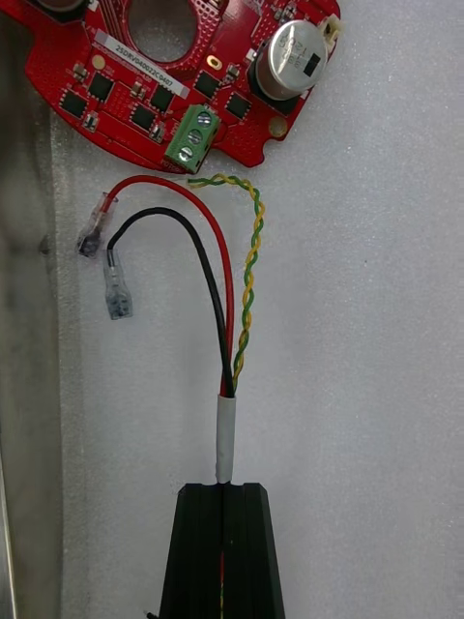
the round red circuit board at pixel (x=192, y=76) depth from viewpoint: 4 in
the spot at (x=43, y=524) → the round red circuit board at pixel (x=192, y=76) length: 6 in
the spot at (x=337, y=117) camera distance: 5 in
camera range to the spot at (x=346, y=429): 5 in
